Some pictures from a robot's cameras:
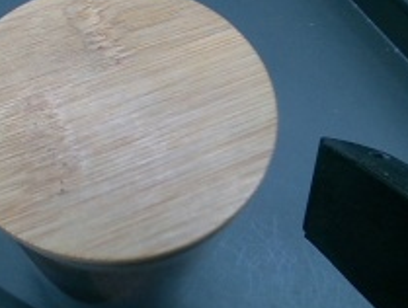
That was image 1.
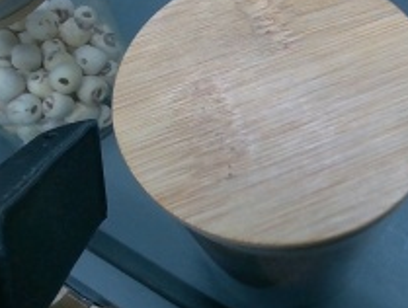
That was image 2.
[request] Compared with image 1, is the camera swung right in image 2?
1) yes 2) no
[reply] 2) no
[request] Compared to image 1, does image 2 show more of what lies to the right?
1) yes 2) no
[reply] 2) no
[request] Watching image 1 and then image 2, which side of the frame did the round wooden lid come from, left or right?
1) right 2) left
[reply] 2) left
